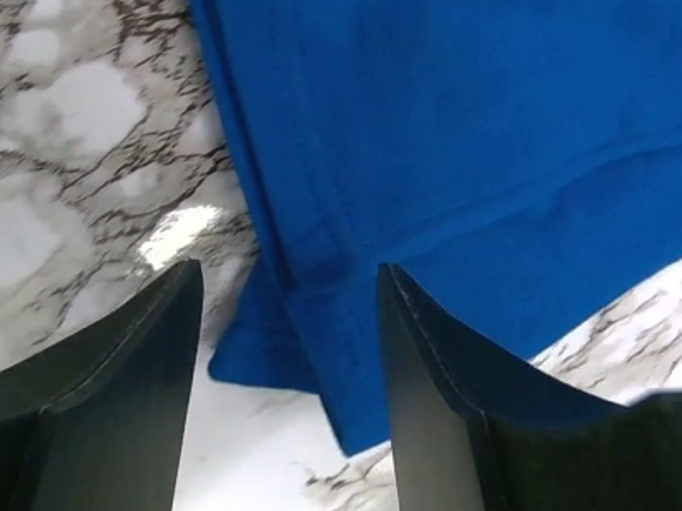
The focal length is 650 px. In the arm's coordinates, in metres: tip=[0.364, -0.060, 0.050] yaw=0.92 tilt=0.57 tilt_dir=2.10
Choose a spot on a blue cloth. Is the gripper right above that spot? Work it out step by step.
Blue cloth: pixel (521, 30)
Where the gripper would land: (273, 242)
Gap right in the picture ≈ 0.063 m
Gap up in the picture ≈ 0.052 m
Picture right, in the arm's axes = (cos(yaw), sin(yaw)) = (cos(0.92), sin(0.92)) = (0.606, 0.796)
Picture up, in the arm's axes = (-sin(yaw), cos(yaw)) = (-0.796, 0.606)
Move = gap right · picture right + gap up · picture up = 0.063 · (0.606, 0.796) + 0.052 · (-0.796, 0.606) = (-0.003, 0.082) m
Goal = tip + move = (0.364, -0.060) + (-0.003, 0.082) = (0.361, 0.022) m
Length of the move = √((-0.003)² + 0.082²) = 0.082 m
Lined up (within 0.02 m)? 0.082 ≥ 0.02, so no
